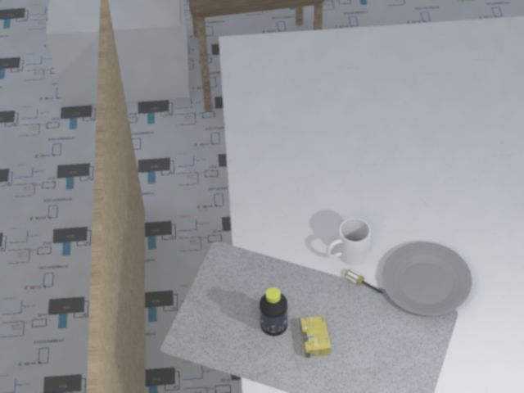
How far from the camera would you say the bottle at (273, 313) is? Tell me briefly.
Estimated at 2.30 metres.
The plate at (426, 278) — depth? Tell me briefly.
About 2.45 metres.
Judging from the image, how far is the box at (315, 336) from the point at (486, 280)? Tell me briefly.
~0.42 metres
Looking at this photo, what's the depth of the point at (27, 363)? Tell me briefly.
Approximately 3.19 metres.
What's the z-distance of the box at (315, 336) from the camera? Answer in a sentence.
It's 2.33 metres away.
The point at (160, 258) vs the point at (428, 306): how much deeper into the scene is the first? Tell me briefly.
Just about 1.02 metres.
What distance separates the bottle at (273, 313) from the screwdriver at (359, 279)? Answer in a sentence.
I get 0.24 metres.
